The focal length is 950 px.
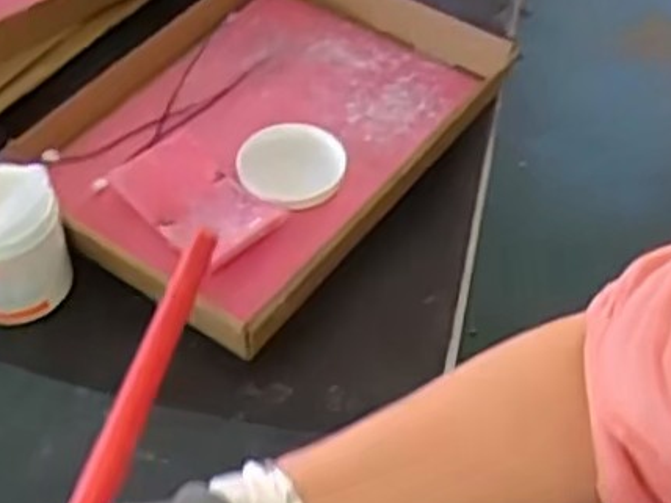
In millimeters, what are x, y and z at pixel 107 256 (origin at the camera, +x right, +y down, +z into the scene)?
(-190, 4, 780)

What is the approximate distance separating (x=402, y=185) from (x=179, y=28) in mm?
320

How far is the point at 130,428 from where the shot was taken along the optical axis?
370 mm

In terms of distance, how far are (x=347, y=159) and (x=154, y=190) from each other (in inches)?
7.04

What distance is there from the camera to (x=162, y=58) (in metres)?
0.977

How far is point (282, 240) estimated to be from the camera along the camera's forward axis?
0.831 meters

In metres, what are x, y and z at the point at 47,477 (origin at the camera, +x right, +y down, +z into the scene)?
(-0.214, 0.168, 0.690)

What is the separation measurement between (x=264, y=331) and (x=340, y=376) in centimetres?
7.1

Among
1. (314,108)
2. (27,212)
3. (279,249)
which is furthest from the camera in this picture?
(314,108)

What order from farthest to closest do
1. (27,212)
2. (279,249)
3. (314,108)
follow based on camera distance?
(314,108), (279,249), (27,212)

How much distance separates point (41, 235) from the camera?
29.22 inches

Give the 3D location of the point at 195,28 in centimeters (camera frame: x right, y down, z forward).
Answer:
(-14.6, -23.1, 98.3)

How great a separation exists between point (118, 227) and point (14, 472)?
23.9cm

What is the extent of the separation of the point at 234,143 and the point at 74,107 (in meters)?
0.178

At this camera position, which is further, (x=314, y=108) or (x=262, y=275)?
(x=314, y=108)

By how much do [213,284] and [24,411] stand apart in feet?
0.628

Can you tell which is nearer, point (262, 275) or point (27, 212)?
point (27, 212)

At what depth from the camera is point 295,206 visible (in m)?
0.845

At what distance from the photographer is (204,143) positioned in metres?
0.906

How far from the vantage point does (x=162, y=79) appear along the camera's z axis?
0.972 metres

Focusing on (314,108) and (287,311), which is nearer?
(287,311)

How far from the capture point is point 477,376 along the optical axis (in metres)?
0.429

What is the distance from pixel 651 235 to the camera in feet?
7.613
